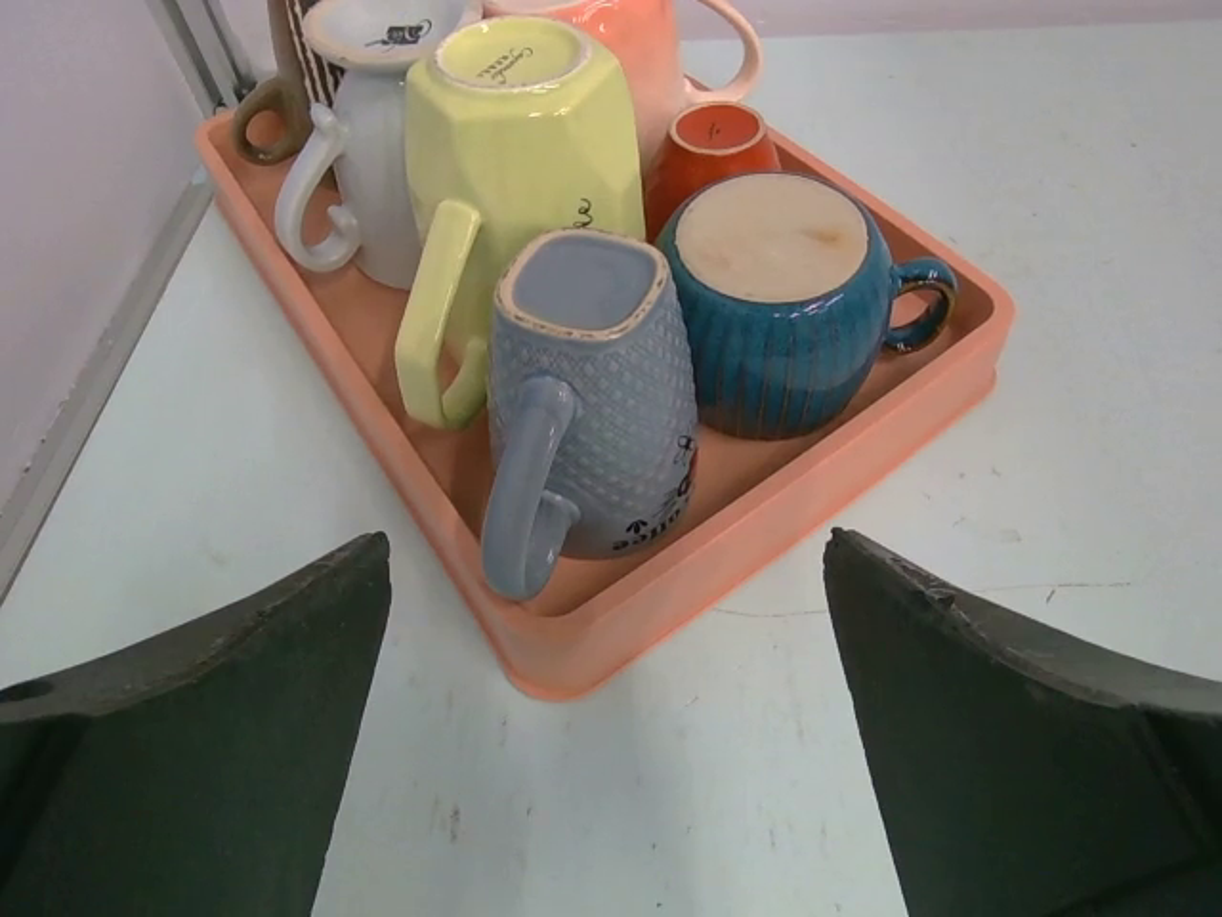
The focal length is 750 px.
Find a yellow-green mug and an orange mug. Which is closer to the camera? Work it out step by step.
Yellow-green mug: at (520, 104), depth: about 21.3 cm
Orange mug: at (715, 142), depth: about 28.9 cm
Comparison: 21.3 < 28.9
Answer: yellow-green mug
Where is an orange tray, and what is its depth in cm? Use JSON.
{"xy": [760, 495], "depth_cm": 23.3}
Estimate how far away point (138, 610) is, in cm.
25.9
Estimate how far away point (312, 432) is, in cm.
30.2
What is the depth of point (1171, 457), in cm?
27.4
